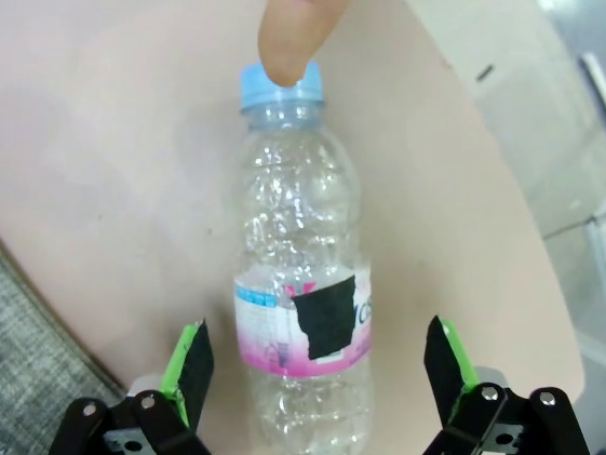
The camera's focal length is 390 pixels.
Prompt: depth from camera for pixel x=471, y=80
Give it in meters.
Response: 1.087 meters.

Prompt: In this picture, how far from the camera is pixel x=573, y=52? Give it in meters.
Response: Estimated at 1.132 meters.

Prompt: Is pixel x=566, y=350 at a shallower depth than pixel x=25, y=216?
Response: no

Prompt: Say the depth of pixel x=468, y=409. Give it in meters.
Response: 0.090 meters.

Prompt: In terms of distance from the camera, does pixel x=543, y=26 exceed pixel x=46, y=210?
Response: yes

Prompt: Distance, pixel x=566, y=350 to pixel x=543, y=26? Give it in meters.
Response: Somewhere around 1.363 meters.

